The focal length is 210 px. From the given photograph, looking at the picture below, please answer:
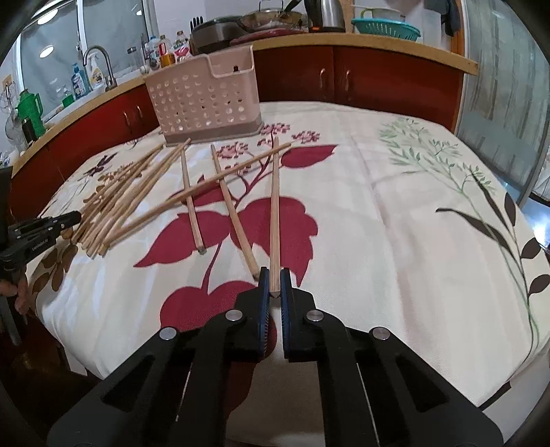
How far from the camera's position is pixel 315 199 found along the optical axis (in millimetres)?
188

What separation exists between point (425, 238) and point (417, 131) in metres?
0.27

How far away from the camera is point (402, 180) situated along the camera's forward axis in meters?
0.20

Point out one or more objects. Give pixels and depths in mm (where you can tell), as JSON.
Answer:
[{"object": "table", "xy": [395, 206], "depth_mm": 173}, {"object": "teal colander", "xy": [386, 29]}]

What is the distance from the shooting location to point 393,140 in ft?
0.89

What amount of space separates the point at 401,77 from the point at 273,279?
0.61m

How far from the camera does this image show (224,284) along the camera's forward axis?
0.14m

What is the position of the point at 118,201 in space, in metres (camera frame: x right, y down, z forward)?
(-0.223, -0.029, 0.240)

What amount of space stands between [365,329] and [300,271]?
5.8cm

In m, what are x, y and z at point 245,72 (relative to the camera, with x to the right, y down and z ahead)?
(-0.042, -0.209, 0.241)

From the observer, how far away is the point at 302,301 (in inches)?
3.57

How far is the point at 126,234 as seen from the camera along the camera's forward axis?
0.19 m

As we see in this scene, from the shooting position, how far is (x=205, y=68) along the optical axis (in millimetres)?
231

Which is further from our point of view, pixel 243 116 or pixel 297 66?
pixel 297 66

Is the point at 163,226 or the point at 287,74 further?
the point at 287,74

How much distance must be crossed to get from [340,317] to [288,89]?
2.391 ft

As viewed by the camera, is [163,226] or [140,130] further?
[140,130]

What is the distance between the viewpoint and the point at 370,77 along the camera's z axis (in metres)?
0.45
